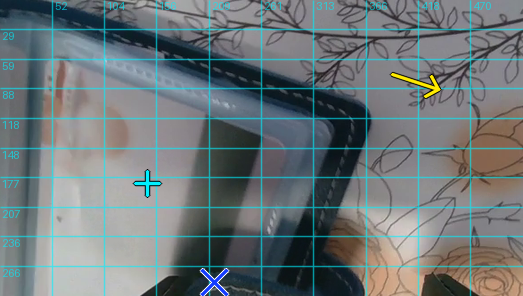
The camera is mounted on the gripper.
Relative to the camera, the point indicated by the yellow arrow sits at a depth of 7.9 centimeters.
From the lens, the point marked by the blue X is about 8.4 centimeters away.
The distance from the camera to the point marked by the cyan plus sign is 9.3 centimeters.
